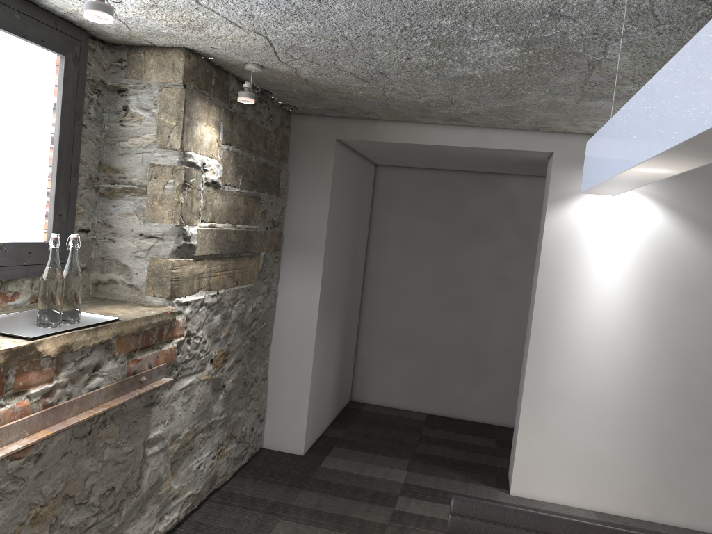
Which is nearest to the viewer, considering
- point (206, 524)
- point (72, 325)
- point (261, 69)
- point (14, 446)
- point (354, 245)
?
point (14, 446)

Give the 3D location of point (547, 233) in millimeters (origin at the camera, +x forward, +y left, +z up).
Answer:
(3563, -1107, 195)

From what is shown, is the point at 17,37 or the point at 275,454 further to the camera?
the point at 275,454

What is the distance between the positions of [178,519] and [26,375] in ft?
4.56

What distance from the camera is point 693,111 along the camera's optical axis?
0.61 m

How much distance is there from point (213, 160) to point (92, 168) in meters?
0.52

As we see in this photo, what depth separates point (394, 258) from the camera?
5.14 metres

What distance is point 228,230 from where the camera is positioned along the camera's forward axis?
10.0 feet

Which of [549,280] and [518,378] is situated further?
[518,378]

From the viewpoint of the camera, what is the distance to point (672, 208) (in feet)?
11.2

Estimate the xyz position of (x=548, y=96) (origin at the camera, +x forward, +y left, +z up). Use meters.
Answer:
(2.69, -0.84, 0.75)

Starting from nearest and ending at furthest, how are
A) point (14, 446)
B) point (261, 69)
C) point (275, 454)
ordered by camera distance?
point (14, 446) < point (261, 69) < point (275, 454)

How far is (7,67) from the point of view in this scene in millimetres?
2100

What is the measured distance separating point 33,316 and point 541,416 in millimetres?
2749

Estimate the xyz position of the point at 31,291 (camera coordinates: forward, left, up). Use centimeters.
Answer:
(231, 122, -9)

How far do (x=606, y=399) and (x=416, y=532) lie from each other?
1342 millimetres

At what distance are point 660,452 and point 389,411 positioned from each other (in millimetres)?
2163

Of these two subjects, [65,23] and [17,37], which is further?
[65,23]

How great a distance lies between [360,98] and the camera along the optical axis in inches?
125

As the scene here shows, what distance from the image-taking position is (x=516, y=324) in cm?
495

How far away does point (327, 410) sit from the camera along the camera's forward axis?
14.6 feet

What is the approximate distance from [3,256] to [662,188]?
322cm

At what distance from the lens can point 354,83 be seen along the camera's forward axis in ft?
9.38
